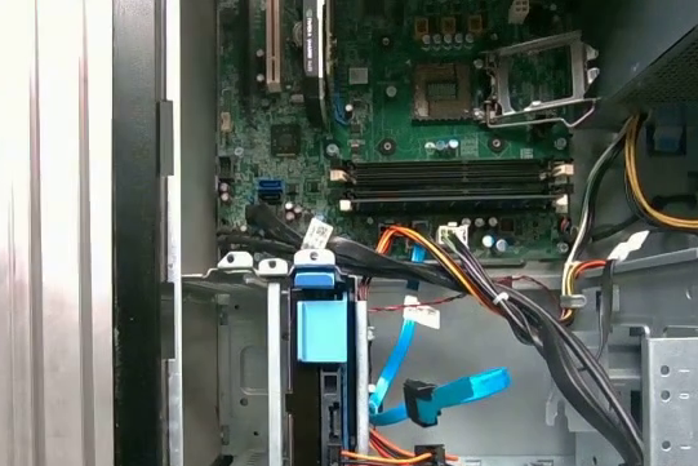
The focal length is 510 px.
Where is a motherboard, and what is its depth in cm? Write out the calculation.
Pixel: (363, 123)
Edges: (218, 129), (569, 129)
Apparent size = 569 − 218 = 351 px
Actual size ≈ 24.3 cm
Depth = focal length × actual size ÷ apparent size = 510 × 24.3 ÷ 351 = 35.3 cm
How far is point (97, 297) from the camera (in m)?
0.392
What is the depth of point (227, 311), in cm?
37.9
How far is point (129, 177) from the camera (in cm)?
20.8
